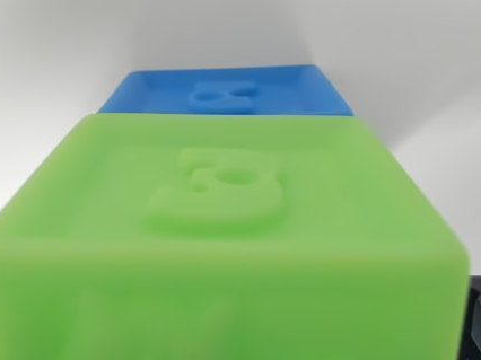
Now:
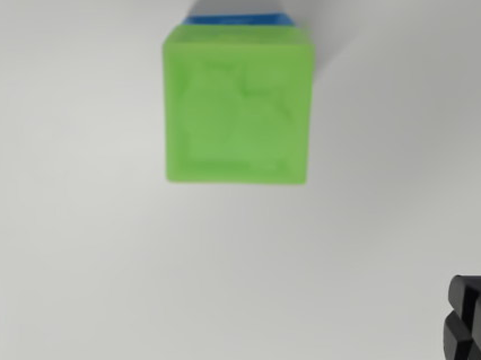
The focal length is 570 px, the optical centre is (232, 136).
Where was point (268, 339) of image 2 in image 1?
out of view
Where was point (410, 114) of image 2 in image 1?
out of view
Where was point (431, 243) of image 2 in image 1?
out of view
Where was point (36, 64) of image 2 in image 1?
out of view
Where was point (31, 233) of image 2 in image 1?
out of view
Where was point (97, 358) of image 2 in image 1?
out of view
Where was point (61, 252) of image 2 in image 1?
out of view
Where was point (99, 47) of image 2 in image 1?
out of view
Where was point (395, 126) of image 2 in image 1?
out of view
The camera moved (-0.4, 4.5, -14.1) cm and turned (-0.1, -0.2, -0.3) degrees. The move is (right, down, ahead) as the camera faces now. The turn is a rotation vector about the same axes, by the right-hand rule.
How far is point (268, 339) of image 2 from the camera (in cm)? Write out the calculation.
Match in image 1: out of view, so can't triangulate
Depth ≈ 36.4 cm
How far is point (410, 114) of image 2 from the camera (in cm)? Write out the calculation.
Match in image 1: out of view, so can't triangulate
Depth ≈ 31.6 cm
